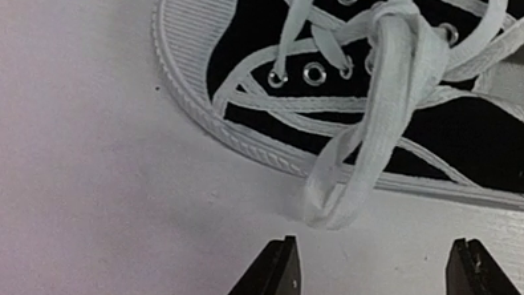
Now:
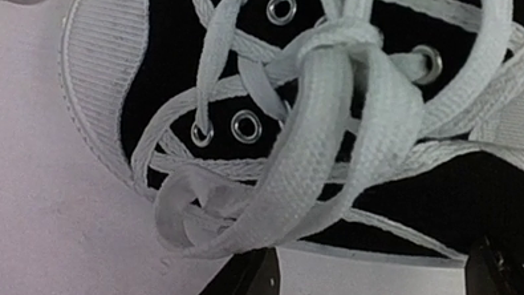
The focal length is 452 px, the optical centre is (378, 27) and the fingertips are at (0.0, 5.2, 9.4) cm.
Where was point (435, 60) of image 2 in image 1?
[454, 33]
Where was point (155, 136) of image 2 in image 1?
[238, 79]
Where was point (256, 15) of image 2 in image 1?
out of view
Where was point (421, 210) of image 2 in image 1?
[434, 134]
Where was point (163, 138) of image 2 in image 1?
[244, 81]
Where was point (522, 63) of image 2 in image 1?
[508, 37]
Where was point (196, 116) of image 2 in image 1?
[275, 65]
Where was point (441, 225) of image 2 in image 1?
[447, 146]
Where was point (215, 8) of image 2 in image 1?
out of view
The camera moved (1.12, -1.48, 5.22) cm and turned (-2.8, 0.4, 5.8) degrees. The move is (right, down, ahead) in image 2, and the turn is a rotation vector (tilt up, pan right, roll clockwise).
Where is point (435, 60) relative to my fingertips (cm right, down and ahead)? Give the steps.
Same point in image 1: (454, 33)
Lens distortion: small
Corrected for the turn = (454, 33) rotated by (2.8, -0.4, -5.8) degrees = (450, 3)
Disparity in y = 3 − 60 = -57 px
Pixels from centre = 3 − 27 = -24 px
Depth = (focal length × move down − pixels from centre × move ahead) / disparity = (452 × (-1.48) − (-24) × 5.22) / (-57) = (-668.96 − (-125.28)) / (-57) = -543.68 / (-57) = 9.5 cm
Right of the camera = (x − centre x) × depth / focal length = (435 − 378) × 9.5 / 452 = 1.2 cm
Down from the camera = (y − centre y) × depth / focal length = (60 − 27) × 9.5 / 452 = 0.7 cm
From the fingertips = (right, down, depth) − fingertips = (1.2, 0.7, 9.5) − (0.0, 5.2, 9.4) = (1.2, -4.5, 0.1) cm
Between the fingers? no
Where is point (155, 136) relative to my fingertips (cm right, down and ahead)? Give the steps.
Same point in image 1: (238, 79)
Lens distortion: too large to triangulate
Depth ≈ 12.0 cm
Right of the camera ≈ -6.6 cm
Down from the camera ≈ 3.2 cm
From the fingertips = (right, down, depth) − fingertips = (-6.6, 3.2, 12.0) − (0.0, 5.2, 9.4) = (-6.6, -2.0, 2.6) cm
Between the fingers? no
